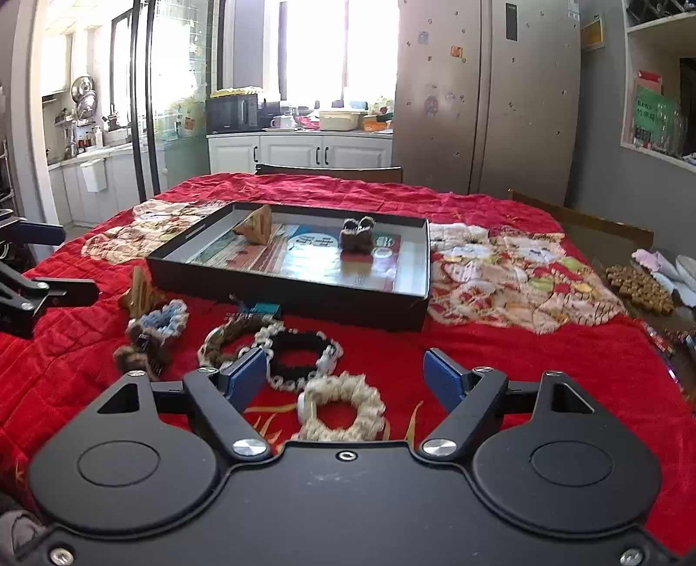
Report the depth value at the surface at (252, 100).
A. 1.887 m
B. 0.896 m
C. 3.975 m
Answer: A
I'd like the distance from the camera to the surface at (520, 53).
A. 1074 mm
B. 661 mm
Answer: A
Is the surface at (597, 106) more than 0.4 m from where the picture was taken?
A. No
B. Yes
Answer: B
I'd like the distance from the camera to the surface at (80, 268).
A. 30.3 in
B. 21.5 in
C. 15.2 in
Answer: C
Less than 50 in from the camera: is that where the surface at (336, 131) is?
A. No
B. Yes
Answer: A
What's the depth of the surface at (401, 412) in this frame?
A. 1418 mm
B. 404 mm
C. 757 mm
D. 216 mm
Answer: D
